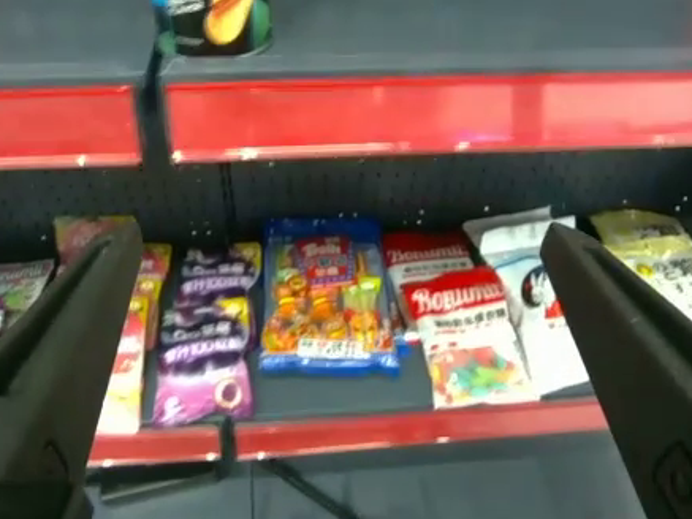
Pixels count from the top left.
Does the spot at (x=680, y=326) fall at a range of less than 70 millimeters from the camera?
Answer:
no
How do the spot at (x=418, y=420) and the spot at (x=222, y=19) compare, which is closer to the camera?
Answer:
That's the spot at (x=222, y=19).
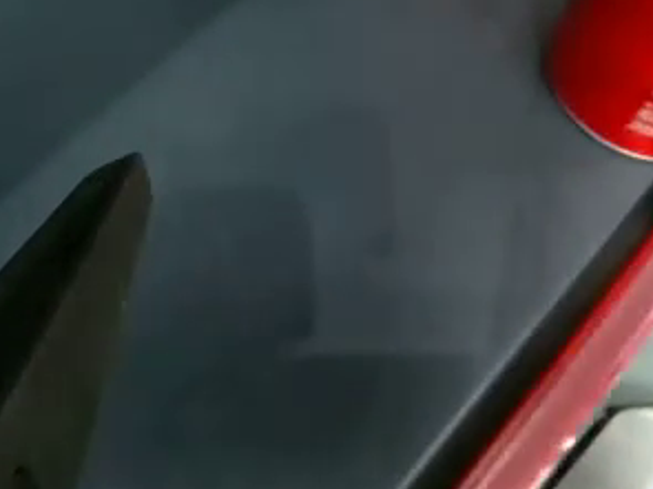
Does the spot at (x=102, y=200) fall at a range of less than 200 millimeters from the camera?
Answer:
yes
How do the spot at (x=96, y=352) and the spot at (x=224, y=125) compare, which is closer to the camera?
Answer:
That's the spot at (x=96, y=352).
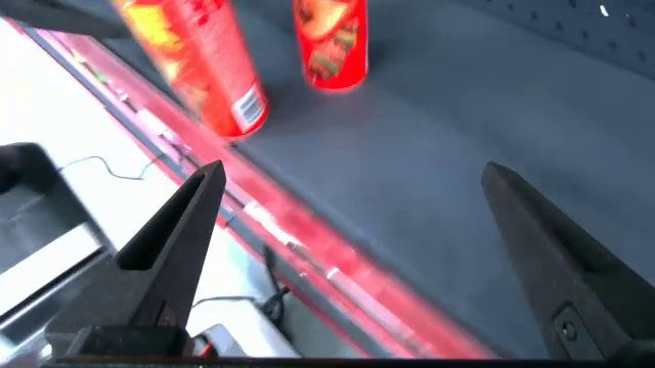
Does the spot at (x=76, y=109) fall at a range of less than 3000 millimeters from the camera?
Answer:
yes
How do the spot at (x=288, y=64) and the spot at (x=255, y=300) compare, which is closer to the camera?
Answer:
That's the spot at (x=288, y=64).
